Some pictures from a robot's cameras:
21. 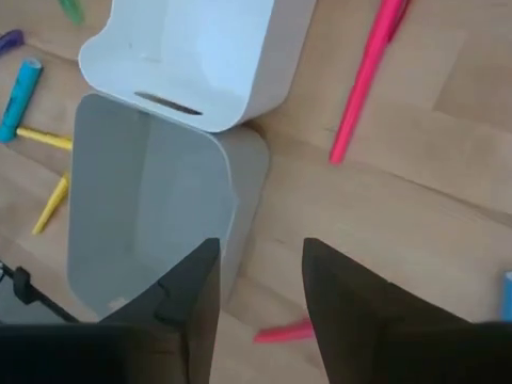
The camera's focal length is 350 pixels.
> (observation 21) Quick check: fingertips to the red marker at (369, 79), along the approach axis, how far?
14.5 centimeters.
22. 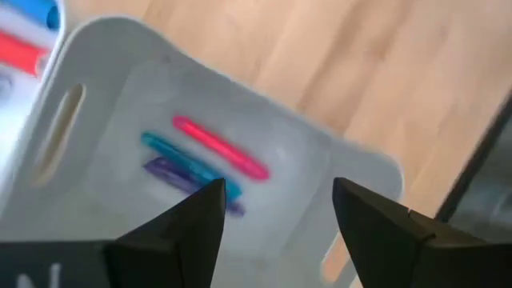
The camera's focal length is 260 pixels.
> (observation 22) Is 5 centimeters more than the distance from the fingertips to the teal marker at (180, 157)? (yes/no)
No.
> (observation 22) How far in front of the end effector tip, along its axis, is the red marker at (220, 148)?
9.2 centimeters.
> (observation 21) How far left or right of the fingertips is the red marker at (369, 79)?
Right 8.0 centimeters.
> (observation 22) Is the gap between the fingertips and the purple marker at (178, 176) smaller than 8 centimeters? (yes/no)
No.
